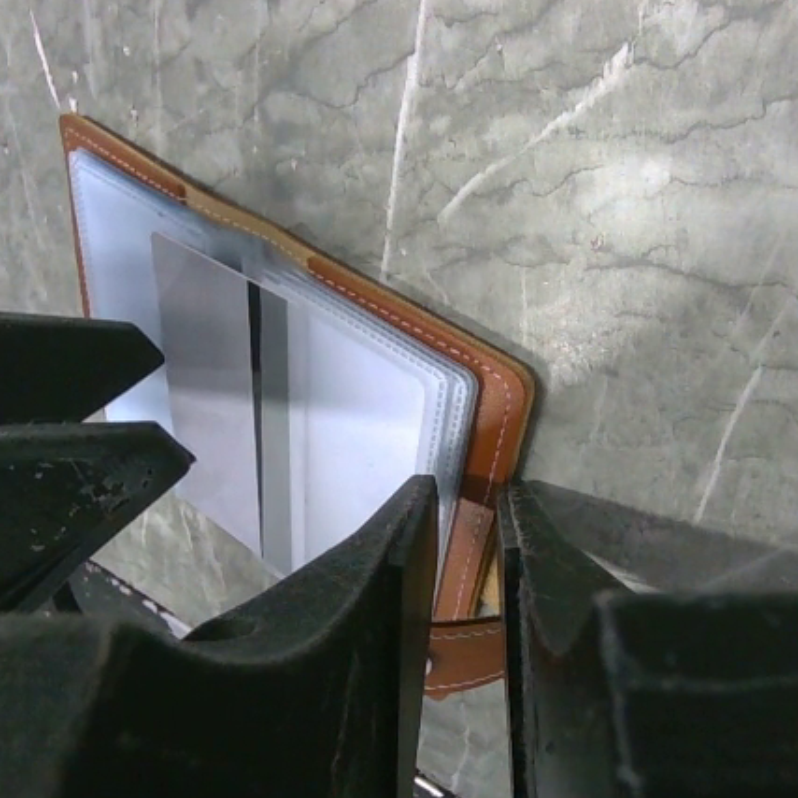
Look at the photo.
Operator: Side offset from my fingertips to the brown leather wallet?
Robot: Left by 0.3 cm.
